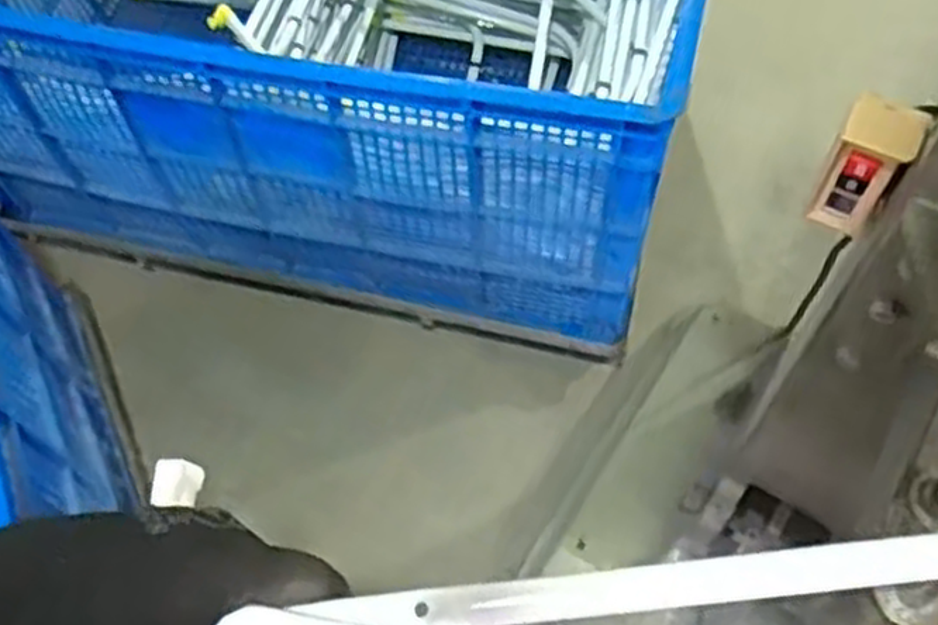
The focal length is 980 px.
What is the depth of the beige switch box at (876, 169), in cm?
68.9
